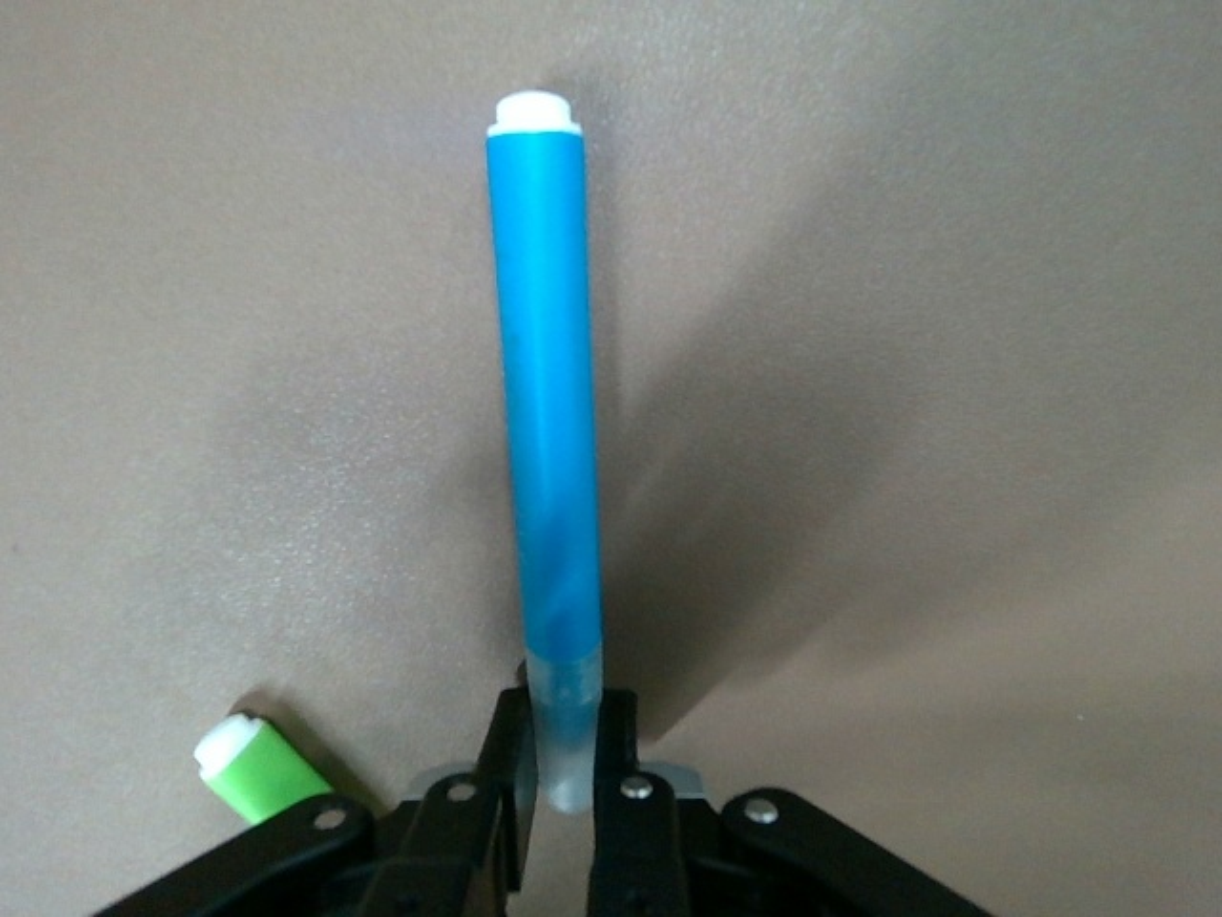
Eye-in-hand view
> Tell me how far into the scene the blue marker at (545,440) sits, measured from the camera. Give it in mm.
121 mm
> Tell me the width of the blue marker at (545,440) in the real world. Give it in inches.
0.6 in
